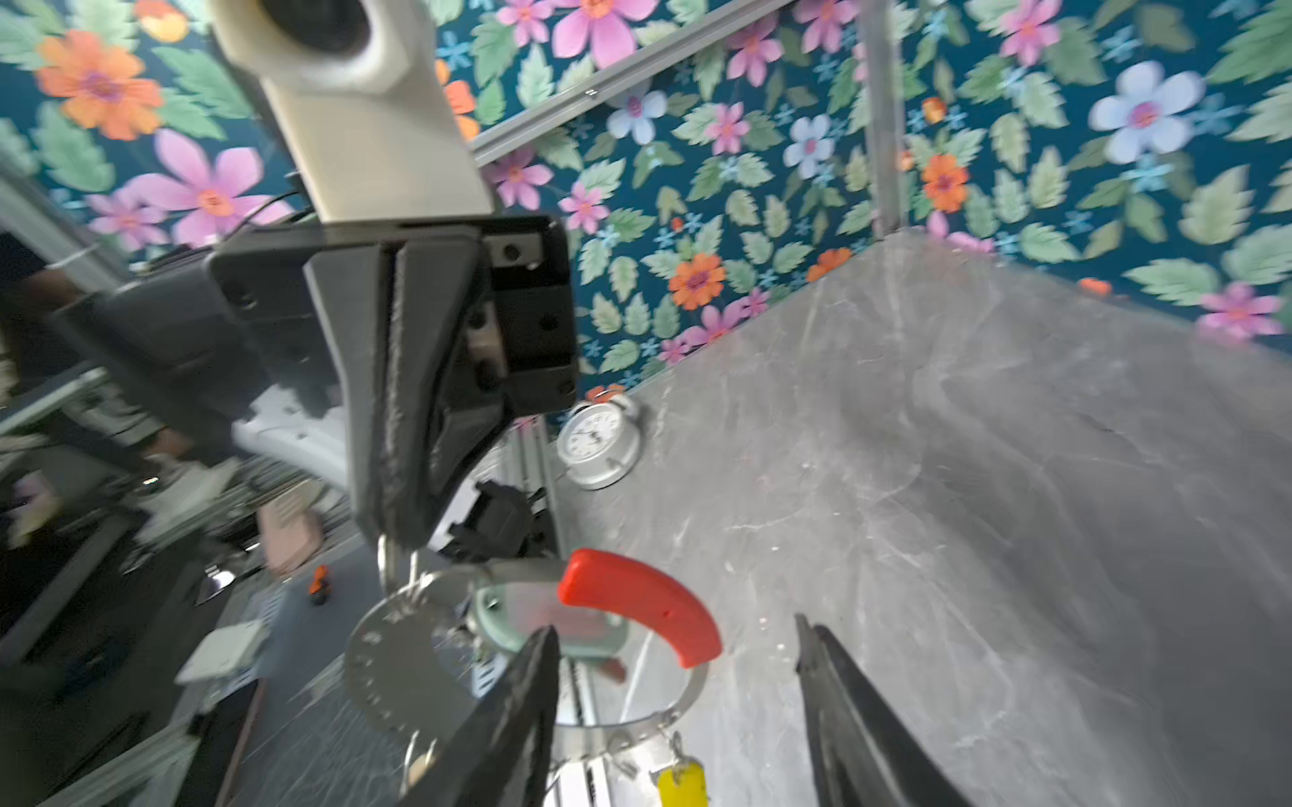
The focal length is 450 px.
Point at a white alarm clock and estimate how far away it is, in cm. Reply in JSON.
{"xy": [599, 441], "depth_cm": 62.9}
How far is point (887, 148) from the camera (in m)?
0.767
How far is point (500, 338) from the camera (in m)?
0.167
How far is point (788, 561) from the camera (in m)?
0.458
